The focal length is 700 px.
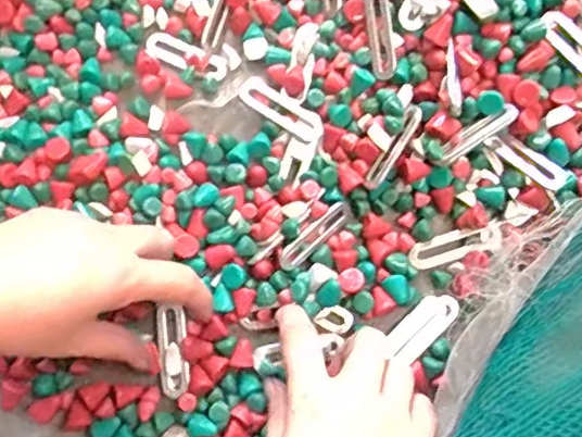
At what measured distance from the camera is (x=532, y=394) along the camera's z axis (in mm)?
325

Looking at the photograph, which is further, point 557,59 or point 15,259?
point 557,59

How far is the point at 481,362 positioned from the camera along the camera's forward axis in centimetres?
35.9

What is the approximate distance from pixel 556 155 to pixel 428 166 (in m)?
0.072

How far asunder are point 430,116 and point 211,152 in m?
0.132

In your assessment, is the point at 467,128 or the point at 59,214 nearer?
the point at 59,214

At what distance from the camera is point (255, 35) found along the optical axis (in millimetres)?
432

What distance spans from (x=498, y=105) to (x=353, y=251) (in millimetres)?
119

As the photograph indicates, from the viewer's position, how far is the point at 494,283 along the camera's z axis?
402 millimetres

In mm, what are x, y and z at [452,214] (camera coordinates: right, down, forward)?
(97, -2, 417)

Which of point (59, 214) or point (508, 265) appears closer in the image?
point (59, 214)

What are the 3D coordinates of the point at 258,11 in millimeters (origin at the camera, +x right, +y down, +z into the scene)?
(-20, -131, 441)

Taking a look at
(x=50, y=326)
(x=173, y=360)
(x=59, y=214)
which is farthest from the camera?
(x=173, y=360)

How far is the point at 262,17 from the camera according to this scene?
44.2cm

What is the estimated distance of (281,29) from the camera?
0.438m

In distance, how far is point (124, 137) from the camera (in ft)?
1.395

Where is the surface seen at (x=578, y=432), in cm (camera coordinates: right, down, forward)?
(12.8, 9.5, 30.9)

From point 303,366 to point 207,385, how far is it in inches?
2.83

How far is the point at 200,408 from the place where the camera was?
39.5cm

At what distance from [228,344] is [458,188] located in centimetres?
16.5

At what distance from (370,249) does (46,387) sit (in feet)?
0.660

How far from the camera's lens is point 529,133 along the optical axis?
1.321ft

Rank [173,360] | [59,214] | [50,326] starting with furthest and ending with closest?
[173,360] > [59,214] > [50,326]
